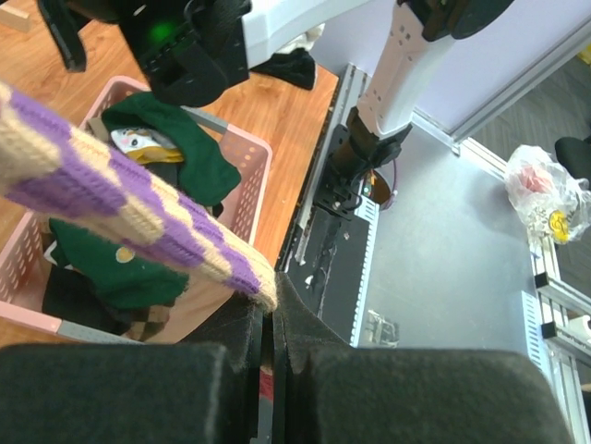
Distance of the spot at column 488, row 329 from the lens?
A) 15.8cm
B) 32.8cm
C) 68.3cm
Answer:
C
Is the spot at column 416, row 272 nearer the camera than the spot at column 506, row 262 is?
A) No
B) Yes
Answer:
B
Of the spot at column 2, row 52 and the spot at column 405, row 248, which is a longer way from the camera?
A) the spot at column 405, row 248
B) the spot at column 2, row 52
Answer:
A
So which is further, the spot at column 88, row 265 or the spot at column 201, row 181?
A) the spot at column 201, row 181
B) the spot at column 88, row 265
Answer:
A
